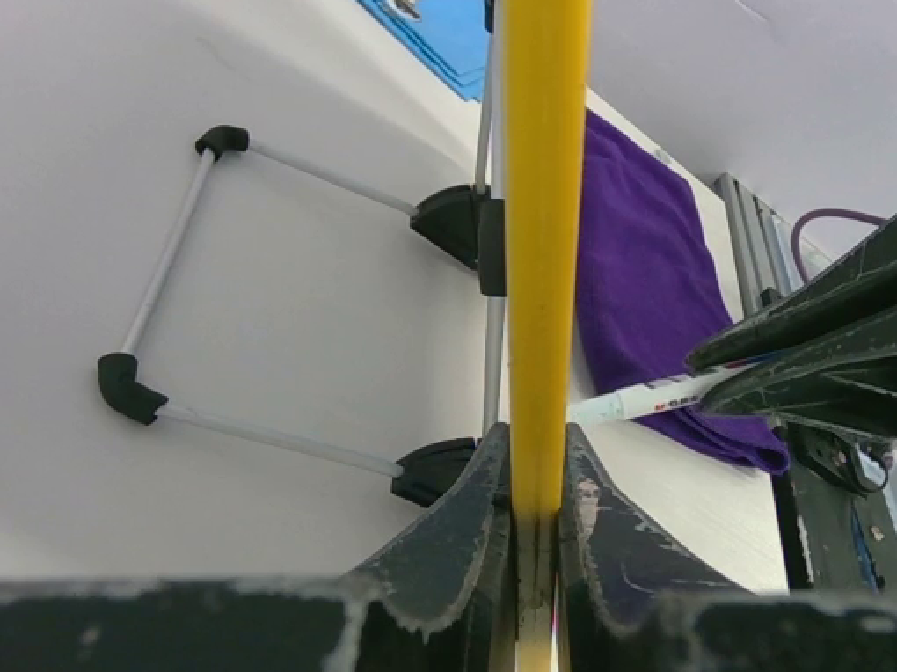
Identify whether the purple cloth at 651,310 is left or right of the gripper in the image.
right
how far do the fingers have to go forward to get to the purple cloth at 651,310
9.0 inches
